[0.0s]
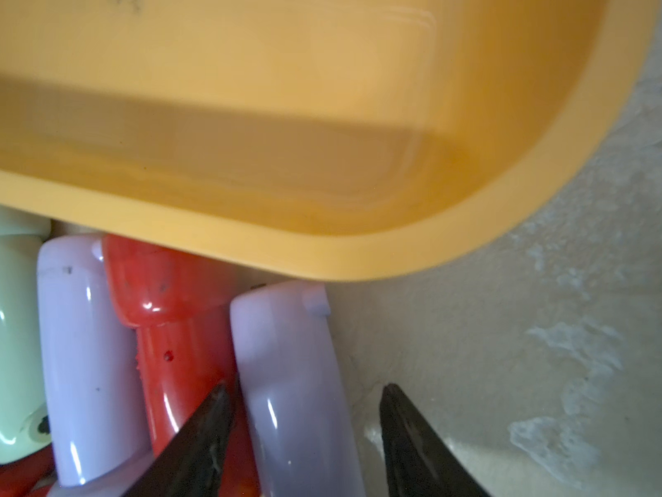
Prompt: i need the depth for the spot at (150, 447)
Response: Approx. 111 mm

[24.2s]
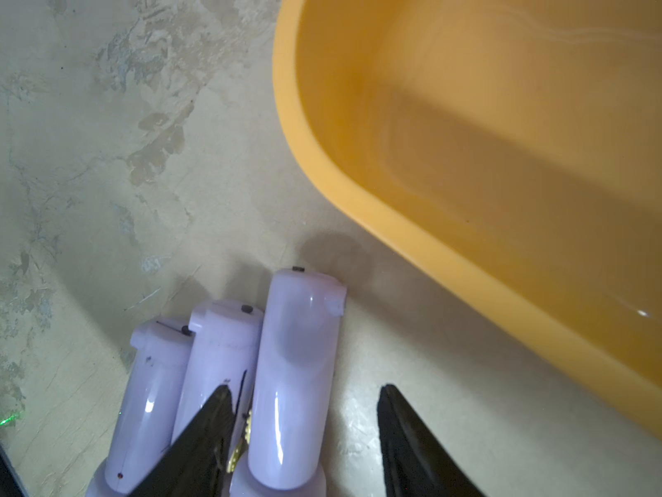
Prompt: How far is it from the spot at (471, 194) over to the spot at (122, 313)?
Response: Approx. 242 mm

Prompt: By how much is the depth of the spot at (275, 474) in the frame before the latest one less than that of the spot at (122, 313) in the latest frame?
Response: 106 mm

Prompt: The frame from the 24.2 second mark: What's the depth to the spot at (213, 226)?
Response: Approx. 177 mm

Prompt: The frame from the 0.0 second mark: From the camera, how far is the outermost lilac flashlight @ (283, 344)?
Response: Approx. 96 mm

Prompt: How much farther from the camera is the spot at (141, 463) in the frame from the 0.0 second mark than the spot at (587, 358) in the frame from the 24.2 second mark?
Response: 44 mm

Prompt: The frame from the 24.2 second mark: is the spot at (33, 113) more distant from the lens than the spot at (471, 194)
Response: Yep

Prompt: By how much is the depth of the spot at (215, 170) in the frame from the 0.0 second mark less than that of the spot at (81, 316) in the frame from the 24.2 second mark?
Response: 83 mm

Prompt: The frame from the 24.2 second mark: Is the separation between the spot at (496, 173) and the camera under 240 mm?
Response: Yep

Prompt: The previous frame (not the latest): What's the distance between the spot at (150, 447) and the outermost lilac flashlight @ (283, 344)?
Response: Approx. 77 mm

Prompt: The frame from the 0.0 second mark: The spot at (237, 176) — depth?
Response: Approx. 129 mm

